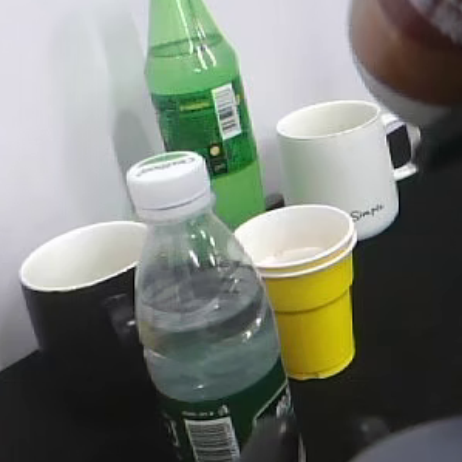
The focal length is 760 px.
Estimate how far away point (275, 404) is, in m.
0.336
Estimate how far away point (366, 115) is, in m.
0.610
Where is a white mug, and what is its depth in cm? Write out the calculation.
Location: (331, 142)
Edges: (276, 127), (396, 185)
Size in pixels = √((396 - 276)² + (185 - 127)²) = 133 px
True size ≈ 10.6 cm
Distance = focal length × true size / size in pixels = 760 × 10.6 / 133 = 60.6 cm
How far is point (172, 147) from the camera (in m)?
0.505
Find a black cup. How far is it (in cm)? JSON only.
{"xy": [71, 334], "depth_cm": 42.0}
